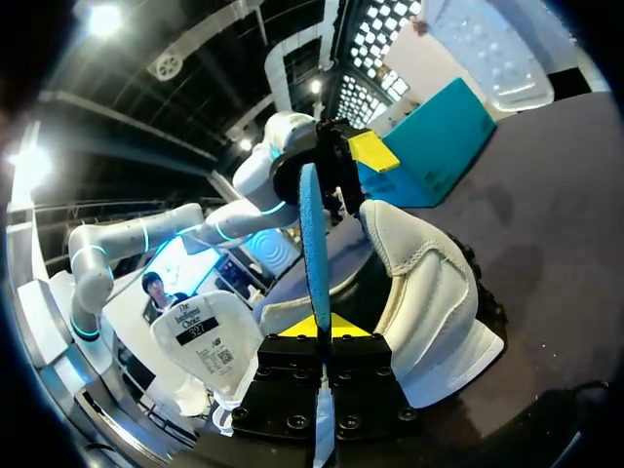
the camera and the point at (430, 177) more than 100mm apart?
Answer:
yes
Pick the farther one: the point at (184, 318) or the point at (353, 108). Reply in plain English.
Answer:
The point at (353, 108) is deeper.
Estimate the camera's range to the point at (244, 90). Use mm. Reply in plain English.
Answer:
4370mm, roughly.
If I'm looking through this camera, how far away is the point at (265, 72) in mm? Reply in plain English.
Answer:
It's roughly 4197mm from the lens.
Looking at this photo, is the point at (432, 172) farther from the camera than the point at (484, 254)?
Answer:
yes
